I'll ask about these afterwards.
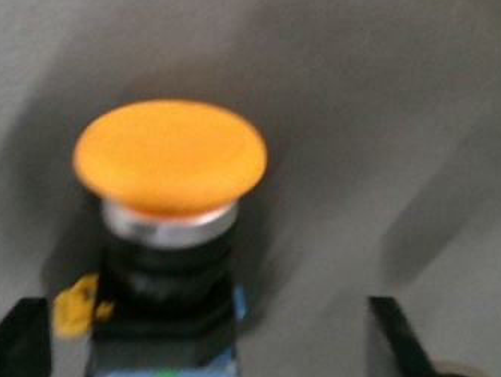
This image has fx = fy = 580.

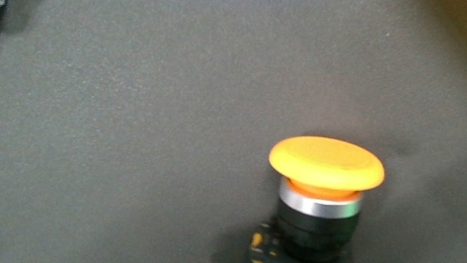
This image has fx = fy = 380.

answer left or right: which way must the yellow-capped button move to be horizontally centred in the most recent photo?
left
